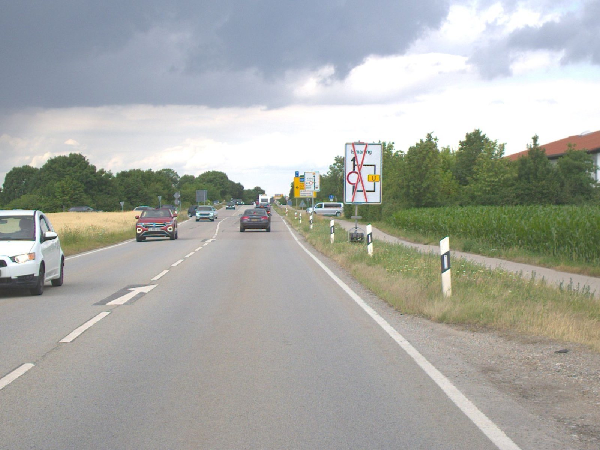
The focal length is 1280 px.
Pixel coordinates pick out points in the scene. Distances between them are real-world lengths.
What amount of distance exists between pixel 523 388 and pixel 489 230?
42.8 metres

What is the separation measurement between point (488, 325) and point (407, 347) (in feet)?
5.55

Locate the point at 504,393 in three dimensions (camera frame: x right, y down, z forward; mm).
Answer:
(1665, 1366, 10510)

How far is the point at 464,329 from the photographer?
49.9 feet

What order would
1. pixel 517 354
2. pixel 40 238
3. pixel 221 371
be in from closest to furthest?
pixel 221 371 < pixel 517 354 < pixel 40 238

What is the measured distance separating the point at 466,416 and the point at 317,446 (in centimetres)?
170

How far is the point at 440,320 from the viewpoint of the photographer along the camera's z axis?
54.0ft

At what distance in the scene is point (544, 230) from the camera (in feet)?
141

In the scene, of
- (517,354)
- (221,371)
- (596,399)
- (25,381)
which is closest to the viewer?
(596,399)

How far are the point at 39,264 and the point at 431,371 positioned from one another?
40.5 ft

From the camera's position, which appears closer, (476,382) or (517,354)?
(476,382)

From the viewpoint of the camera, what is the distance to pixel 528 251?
4051 cm

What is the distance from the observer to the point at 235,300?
2038 cm

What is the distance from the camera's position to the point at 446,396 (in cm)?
1021

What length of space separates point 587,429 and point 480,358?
13.4ft

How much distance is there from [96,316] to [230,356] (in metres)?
5.09

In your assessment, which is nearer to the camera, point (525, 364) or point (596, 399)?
point (596, 399)

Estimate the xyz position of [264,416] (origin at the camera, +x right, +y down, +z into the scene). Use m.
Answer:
(-0.25, 1.36, 9.23)

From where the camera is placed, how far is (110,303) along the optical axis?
1978 cm

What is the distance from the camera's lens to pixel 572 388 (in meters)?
10.7

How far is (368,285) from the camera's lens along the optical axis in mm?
24120

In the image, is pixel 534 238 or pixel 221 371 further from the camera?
pixel 534 238

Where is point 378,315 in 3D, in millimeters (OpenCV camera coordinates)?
(1083, 1232, 17696)
